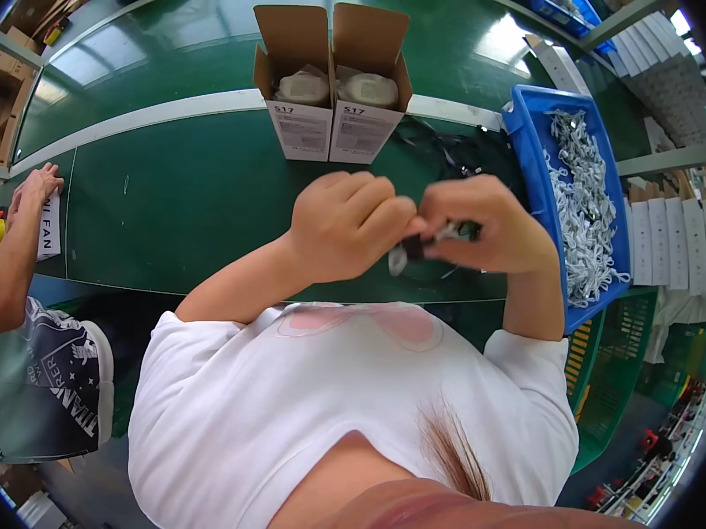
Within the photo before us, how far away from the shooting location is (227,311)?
27.0 centimetres

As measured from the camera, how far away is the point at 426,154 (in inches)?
14.65

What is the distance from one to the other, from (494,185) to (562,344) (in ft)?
0.855

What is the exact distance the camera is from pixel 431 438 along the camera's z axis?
6.63 inches

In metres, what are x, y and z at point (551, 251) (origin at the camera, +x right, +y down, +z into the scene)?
(0.186, -0.010, 0.204)

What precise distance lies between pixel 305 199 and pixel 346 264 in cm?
5.9

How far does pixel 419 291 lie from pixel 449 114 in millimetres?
295

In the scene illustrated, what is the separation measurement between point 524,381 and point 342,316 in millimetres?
208

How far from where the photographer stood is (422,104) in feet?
1.231

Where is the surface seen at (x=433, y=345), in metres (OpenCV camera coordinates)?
(0.075, 0.075, 0.236)

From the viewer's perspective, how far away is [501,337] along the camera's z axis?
1.022 ft

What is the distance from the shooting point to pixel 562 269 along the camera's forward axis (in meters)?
0.340

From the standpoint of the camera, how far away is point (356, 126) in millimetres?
249

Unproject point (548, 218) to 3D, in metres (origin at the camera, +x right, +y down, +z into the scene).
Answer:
(0.316, -0.069, 0.351)

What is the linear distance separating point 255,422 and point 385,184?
0.661ft

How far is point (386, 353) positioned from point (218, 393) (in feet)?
0.474

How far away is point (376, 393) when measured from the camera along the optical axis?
0.664ft

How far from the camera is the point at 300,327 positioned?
0.245 m
